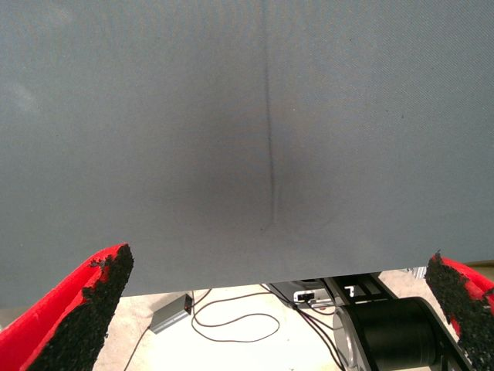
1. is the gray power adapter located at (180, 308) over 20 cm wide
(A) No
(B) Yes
(A)
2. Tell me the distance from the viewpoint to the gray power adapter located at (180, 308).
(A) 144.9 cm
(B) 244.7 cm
(A)
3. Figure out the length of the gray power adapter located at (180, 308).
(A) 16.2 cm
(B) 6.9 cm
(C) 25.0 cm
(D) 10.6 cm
(C)
